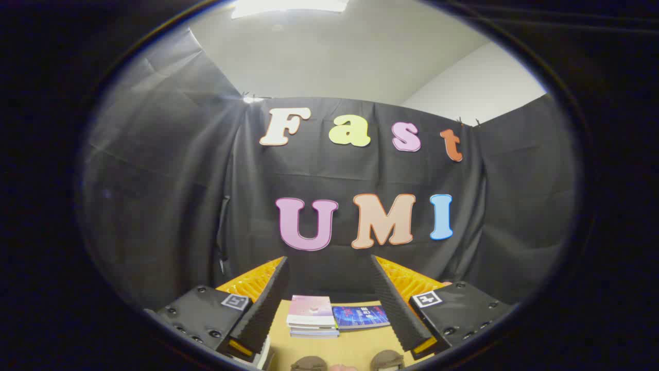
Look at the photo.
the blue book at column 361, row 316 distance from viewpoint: 49.6 cm
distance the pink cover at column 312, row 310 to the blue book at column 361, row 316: 20.0 cm
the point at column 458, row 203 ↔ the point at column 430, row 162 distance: 37.8 cm
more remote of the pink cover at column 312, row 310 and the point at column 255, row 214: the point at column 255, row 214
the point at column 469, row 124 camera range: 104.8 cm
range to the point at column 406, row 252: 85.1 cm
